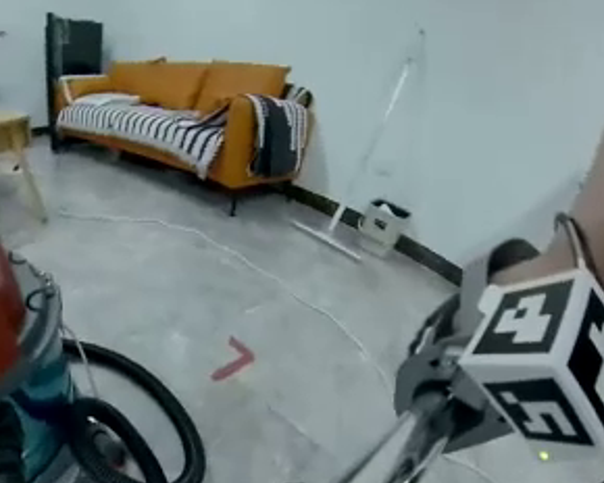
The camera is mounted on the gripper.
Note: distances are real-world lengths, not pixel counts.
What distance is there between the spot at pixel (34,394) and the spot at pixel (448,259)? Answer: 1.91 m
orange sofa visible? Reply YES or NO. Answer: YES
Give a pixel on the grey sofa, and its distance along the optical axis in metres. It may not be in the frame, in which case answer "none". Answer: none
